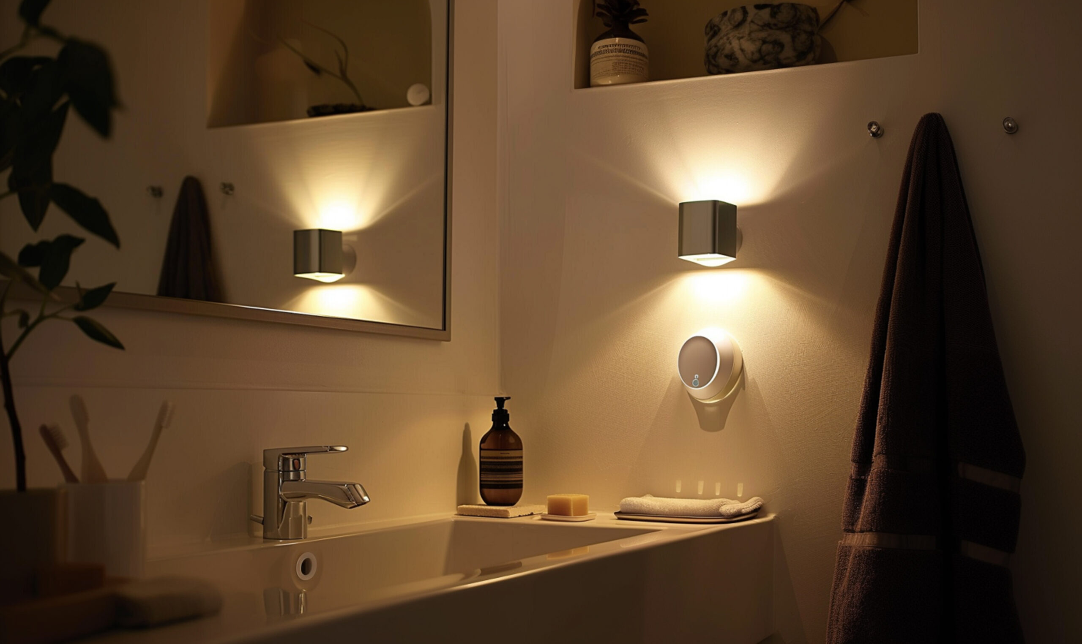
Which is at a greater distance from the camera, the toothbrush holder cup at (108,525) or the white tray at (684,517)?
the white tray
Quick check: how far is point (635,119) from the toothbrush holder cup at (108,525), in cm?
132 cm
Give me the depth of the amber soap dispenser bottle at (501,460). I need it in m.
2.55 m
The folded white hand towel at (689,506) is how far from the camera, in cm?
244 cm
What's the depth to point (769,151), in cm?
258 cm
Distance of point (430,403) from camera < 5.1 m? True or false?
true
